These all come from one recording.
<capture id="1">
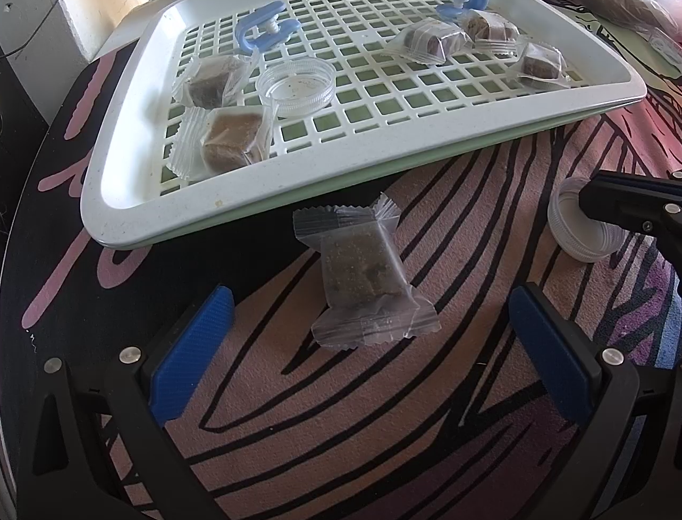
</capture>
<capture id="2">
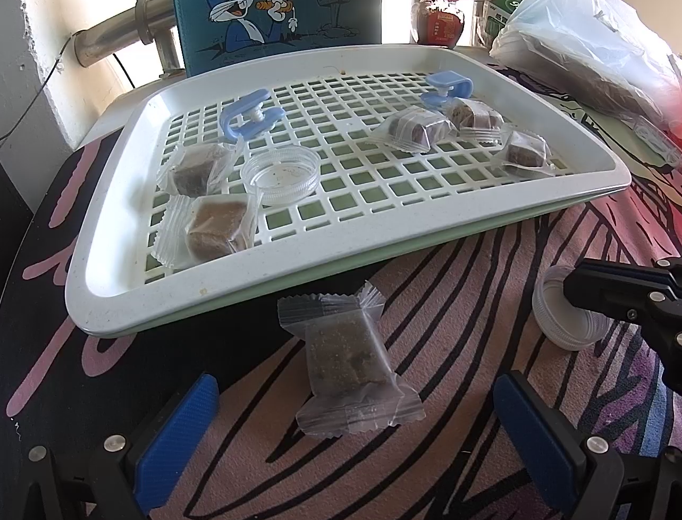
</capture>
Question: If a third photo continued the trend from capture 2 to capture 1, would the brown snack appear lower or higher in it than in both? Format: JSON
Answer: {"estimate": "higher"}

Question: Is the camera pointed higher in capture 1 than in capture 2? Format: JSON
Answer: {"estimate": "no"}

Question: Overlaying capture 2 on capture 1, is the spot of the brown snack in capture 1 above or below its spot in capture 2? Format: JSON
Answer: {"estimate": "above"}

